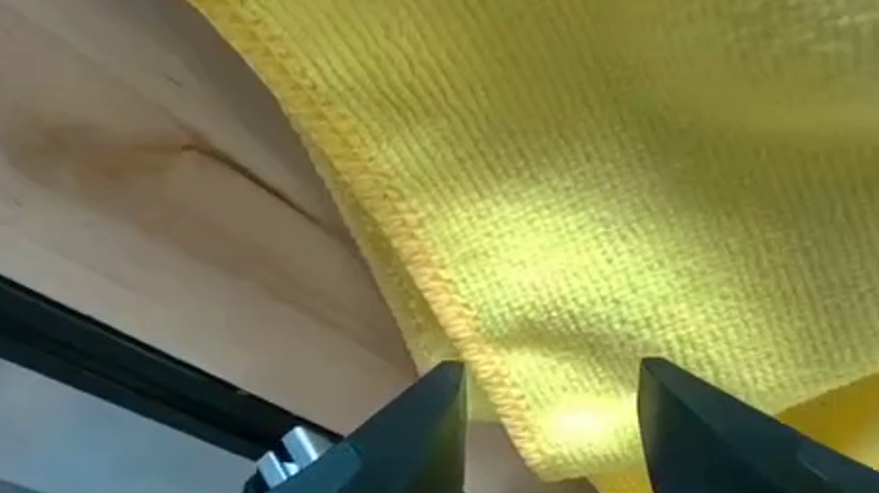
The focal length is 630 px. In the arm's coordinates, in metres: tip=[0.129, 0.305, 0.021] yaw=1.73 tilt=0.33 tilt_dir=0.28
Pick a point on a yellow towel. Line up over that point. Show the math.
Yellow towel: at (712, 149)
Going straight down, the gripper lands at: (548, 310)
Gap right in the picture ≈ 0.027 m
Gap up in the picture ≈ 0.032 m
Picture right, in the arm's axes = (cos(yaw), sin(yaw)) = (cos(1.73), sin(1.73)) = (-0.159, 0.987)
Picture up, in the arm's axes = (-sin(yaw), cos(yaw)) = (-0.987, -0.159)
Move = gap right · picture right + gap up · picture up = 0.027 · (-0.159, 0.987) + 0.032 · (-0.987, -0.159) = (-0.036, 0.022) m
Target = tip + move = (0.129, 0.305) + (-0.036, 0.022) = (0.093, 0.327) m
Length of the move = √((-0.036)² + 0.022²) = 0.042 m
Lined up already (within 0.02 m)? 0.042 ≥ 0.02, so no
